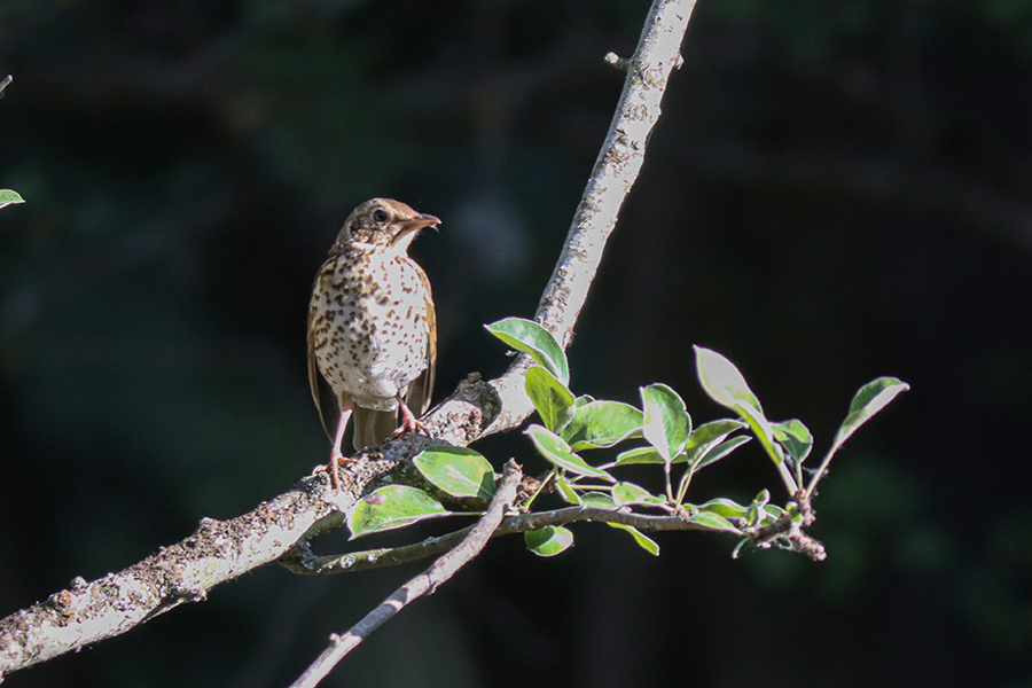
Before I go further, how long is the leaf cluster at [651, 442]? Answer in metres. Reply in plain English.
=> Approximately 0.289m.
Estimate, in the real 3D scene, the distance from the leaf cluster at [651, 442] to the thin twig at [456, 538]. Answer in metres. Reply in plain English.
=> 0.119m
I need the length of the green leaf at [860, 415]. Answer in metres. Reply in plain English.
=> I'd guess 0.069m.
